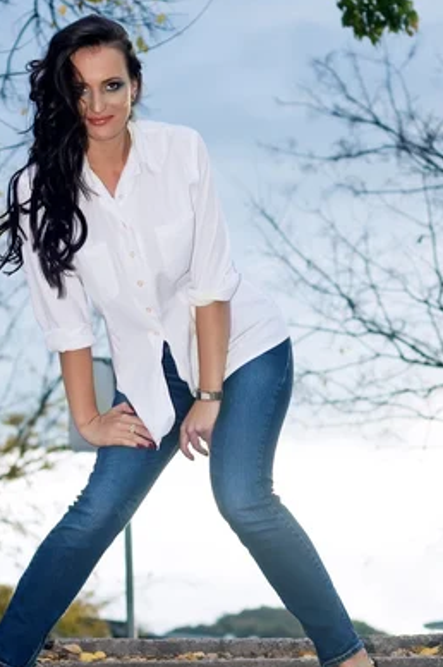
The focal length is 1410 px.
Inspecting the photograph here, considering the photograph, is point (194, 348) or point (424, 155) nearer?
point (194, 348)

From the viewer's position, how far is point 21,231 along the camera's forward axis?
4924 mm

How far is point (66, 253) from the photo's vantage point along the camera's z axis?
4.81m

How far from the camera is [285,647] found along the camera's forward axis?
6.36 metres

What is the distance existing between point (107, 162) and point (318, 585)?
166cm

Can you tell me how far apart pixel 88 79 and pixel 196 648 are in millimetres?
2910

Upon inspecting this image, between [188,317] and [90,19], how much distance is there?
1.05 m

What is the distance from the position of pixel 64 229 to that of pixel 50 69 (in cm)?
54

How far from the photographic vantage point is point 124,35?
467 cm

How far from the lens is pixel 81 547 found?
16.0 feet

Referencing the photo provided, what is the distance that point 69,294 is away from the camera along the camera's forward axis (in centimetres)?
491

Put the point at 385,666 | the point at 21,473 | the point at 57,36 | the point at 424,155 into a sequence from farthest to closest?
the point at 21,473
the point at 424,155
the point at 385,666
the point at 57,36

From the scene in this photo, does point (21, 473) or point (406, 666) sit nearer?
point (406, 666)

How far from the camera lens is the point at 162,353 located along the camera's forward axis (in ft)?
16.0

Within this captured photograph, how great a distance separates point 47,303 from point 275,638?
2274mm

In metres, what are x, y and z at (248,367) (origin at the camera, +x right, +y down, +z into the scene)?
(0.09, 0.12, 4.93)

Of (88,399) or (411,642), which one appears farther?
(411,642)

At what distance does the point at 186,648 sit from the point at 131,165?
2539 mm

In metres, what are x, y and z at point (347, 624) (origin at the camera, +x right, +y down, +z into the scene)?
(0.47, 1.07, 5.20)

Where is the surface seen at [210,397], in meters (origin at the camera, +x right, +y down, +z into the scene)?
(-0.04, 0.22, 4.87)

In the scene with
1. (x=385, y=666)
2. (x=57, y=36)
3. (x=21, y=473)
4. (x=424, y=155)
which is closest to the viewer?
(x=57, y=36)

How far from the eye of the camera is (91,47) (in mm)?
4598

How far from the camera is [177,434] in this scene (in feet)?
16.4
